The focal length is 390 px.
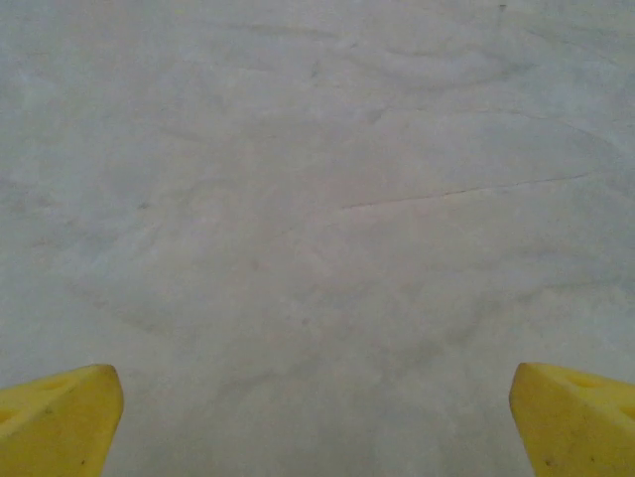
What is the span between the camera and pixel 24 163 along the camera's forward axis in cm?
16.9

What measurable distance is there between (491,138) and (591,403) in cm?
12.4

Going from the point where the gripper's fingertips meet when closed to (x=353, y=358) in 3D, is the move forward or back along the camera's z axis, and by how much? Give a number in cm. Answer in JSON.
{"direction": "forward", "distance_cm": 2.9}

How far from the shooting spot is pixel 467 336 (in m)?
0.124

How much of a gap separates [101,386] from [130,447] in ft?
0.125

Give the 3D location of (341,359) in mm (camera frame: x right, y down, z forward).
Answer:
(9, 37, 122)

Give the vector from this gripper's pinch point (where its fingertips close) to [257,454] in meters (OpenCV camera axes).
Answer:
(-0.016, 0.026, 0.017)

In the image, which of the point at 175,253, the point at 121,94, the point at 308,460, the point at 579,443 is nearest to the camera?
the point at 579,443

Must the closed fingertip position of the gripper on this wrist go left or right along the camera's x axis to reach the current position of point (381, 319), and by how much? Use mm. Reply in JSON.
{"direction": "right", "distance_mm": 22}

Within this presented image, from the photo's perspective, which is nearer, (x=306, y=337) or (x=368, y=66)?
(x=306, y=337)

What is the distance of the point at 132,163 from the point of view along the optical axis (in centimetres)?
16.6

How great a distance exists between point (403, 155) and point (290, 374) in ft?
0.323

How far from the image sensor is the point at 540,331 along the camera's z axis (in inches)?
4.88

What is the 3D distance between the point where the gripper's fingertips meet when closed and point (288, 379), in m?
0.029

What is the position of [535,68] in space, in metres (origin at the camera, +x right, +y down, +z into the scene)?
(0.109, -0.083, 0.187)

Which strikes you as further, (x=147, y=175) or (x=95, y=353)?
(x=147, y=175)

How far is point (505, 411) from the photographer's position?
11.3 cm

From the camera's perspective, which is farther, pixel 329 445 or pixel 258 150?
pixel 258 150

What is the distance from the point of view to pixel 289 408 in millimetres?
115

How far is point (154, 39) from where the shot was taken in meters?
0.211

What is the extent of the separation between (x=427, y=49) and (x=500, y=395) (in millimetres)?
165

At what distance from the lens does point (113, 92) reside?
0.623 feet

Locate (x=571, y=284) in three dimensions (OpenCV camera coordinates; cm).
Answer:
(8.8, 1.5, 13.2)

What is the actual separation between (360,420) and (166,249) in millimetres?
90

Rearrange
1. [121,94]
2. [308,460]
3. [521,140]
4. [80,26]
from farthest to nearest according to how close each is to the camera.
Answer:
1. [80,26]
2. [121,94]
3. [521,140]
4. [308,460]

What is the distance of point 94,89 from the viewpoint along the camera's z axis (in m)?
0.192
